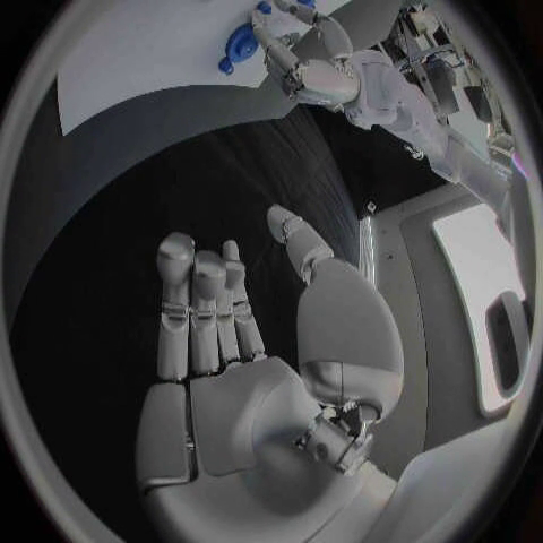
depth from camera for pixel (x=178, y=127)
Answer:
Looks like 223 millimeters.
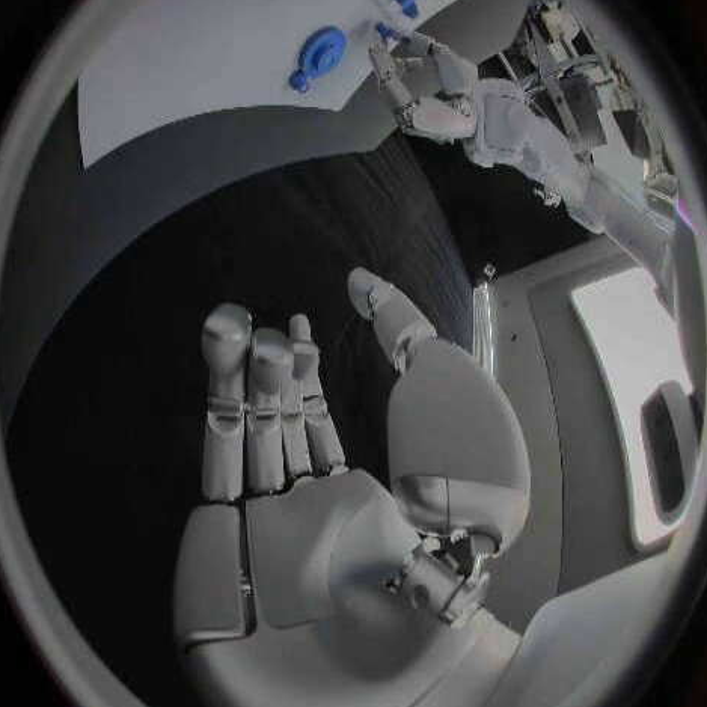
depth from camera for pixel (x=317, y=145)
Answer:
Looks like 378 millimeters.
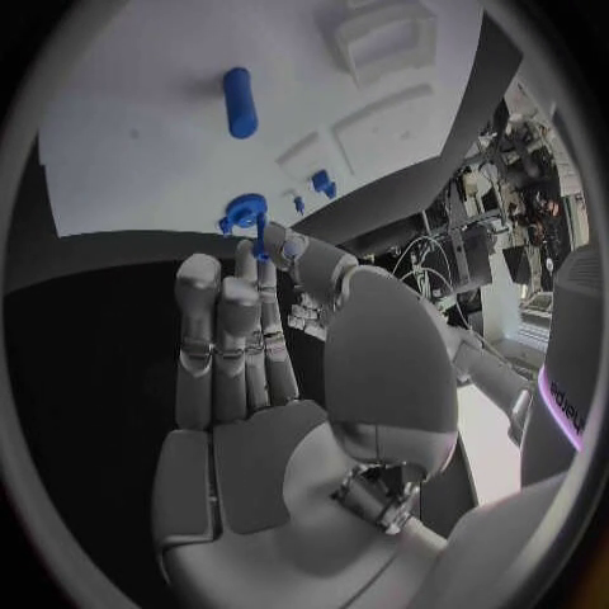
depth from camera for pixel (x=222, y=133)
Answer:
Looks like 107 millimeters.
